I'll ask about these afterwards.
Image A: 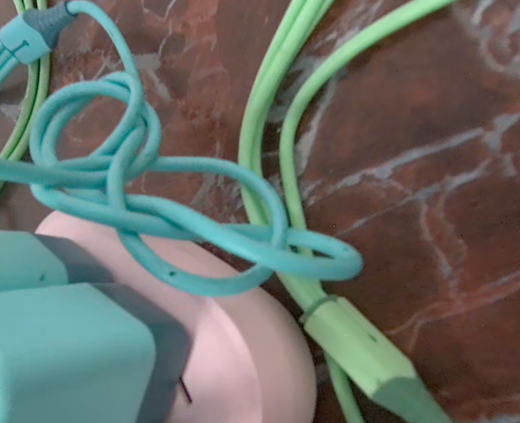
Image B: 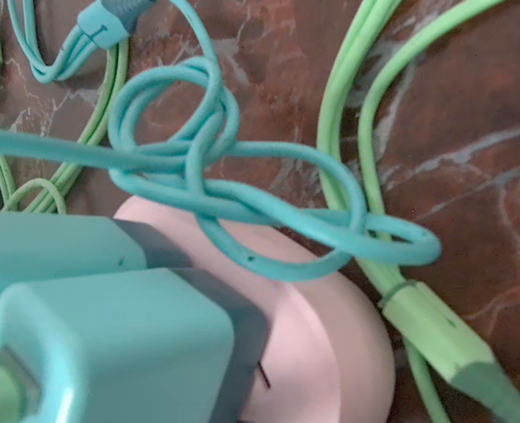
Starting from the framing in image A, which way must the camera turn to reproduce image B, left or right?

left

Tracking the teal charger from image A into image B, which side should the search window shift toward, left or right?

right

